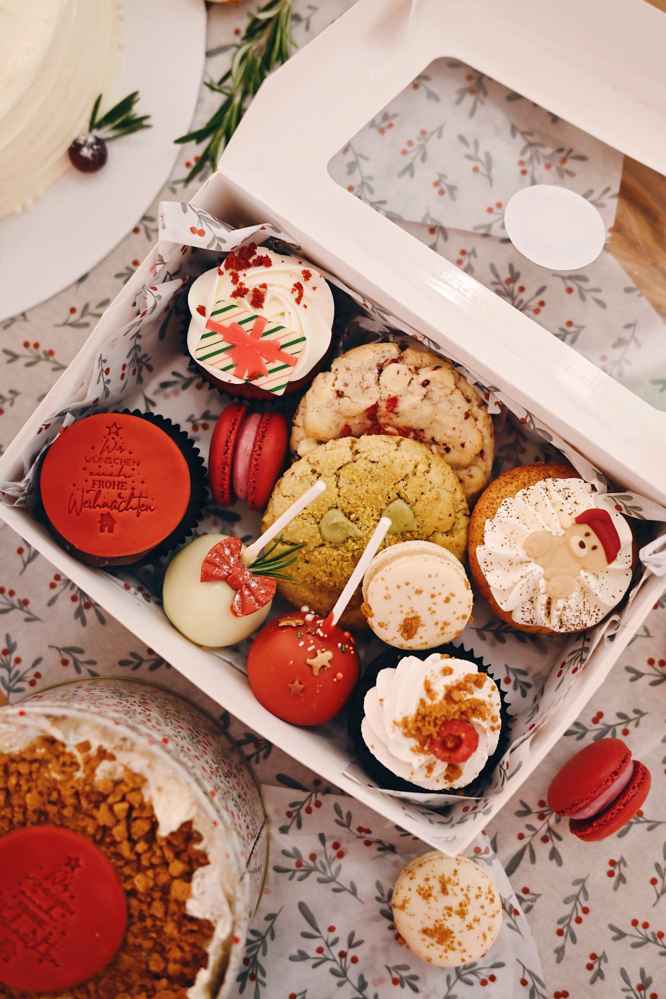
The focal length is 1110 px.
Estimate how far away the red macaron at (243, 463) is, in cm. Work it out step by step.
Edge pixels: (232, 403), (232, 503)
Physical span ≈ 4.5 cm
Span in the image = 503 - 403 = 100 px
Distance from the camera = focal length · physical span / span in the image = 1110 · 4.5 / 100 = 50.0 cm
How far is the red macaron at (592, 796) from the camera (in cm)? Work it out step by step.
Edge pixels: (570, 831), (644, 765)
Physical span ≈ 4.4 cm
Span in the image = √((644 - 570)² + (831 - 765)²) = 99 px
Distance from the camera = focal length · physical span / span in the image = 1110 · 4.4 / 99 = 49.3 cm
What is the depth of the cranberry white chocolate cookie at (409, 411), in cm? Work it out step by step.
Edge pixels: (300, 400), (493, 450)
Physical span ≈ 8.9 cm
Span in the image = √((493 - 300)² + (450 - 400)²) = 199 px
Distance from the camera = focal length · physical span / span in the image = 1110 · 8.9 / 199 = 49.6 cm
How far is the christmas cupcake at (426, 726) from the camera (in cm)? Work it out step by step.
Edge pixels: (348, 717), (502, 717)
Physical span ≈ 6.7 cm
Span in the image = 502 - 348 = 154 px
Distance from the camera = focal length · physical span / span in the image = 1110 · 6.7 / 154 = 48.3 cm
